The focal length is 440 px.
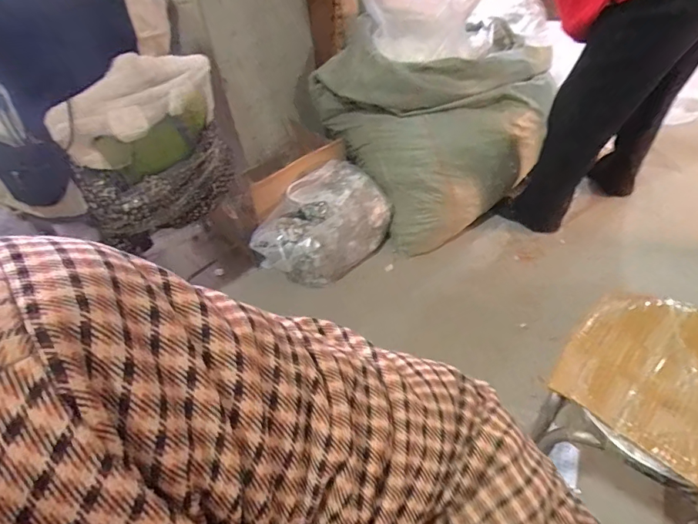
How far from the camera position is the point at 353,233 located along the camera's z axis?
1383 millimetres

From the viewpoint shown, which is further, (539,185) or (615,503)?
(539,185)

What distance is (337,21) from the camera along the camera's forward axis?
1.581 meters

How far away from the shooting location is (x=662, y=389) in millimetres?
618

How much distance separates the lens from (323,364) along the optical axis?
8.43 inches

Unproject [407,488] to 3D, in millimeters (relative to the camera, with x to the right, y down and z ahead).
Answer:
(30, 118, 229)

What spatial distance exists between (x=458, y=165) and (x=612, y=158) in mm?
596

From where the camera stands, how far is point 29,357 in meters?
0.124

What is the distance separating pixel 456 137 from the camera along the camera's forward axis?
1350 mm

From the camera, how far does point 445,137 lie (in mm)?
1338

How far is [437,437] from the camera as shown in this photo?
9.38 inches

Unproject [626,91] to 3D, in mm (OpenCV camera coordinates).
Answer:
(703, -432, 1116)

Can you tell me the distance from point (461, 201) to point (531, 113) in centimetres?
34.5

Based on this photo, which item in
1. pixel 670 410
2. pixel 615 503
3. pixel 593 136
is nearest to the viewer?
pixel 670 410

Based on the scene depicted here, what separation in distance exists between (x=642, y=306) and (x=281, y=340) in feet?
2.347

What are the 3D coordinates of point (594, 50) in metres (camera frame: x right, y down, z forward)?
(0.595, -0.513, 1.070)

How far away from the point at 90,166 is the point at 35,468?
0.957m

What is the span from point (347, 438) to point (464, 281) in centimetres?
126.2

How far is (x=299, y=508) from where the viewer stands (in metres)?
0.194

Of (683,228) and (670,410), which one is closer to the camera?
(670,410)

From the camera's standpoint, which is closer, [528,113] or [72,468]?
[72,468]

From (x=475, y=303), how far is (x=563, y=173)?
47.9 cm

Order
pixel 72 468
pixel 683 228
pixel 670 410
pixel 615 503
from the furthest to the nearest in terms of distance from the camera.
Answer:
pixel 683 228 > pixel 615 503 > pixel 670 410 > pixel 72 468
